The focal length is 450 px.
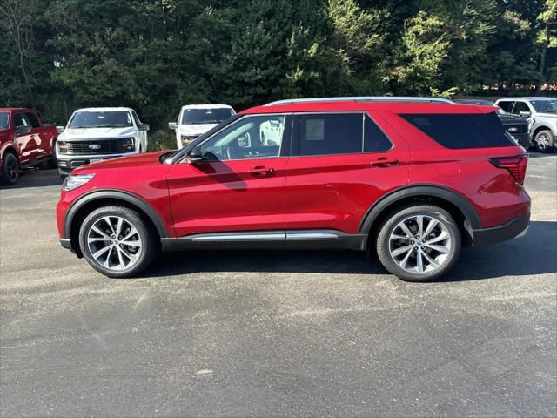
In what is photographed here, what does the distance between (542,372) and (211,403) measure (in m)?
2.15

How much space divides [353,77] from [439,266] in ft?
66.8

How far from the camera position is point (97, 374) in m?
3.01

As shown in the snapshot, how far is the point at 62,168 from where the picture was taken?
393 inches

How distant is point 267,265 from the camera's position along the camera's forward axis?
5.00 metres

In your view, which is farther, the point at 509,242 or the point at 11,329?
the point at 509,242

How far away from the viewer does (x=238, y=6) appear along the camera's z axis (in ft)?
72.3

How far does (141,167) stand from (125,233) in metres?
0.72

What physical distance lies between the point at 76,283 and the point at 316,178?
2.66 metres

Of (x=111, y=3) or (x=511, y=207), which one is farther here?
(x=111, y=3)

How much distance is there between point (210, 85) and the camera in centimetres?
2108

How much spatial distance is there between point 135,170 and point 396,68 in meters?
21.8

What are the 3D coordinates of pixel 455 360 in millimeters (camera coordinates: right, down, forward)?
(1216, 1043, 3082)

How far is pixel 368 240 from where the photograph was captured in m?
4.58

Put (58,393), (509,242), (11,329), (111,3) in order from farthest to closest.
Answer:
(111,3), (509,242), (11,329), (58,393)

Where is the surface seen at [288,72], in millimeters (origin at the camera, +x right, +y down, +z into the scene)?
(456, -6205, 20453)

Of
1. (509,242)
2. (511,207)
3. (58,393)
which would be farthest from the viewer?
(509,242)

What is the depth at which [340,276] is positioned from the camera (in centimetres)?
463

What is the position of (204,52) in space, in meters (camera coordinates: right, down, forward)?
(-3.43, -7.19, 20.67)

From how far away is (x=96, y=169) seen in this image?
4.69 meters

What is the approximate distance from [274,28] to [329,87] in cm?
404

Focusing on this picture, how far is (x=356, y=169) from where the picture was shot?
4.31m

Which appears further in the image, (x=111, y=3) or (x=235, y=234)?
(x=111, y=3)
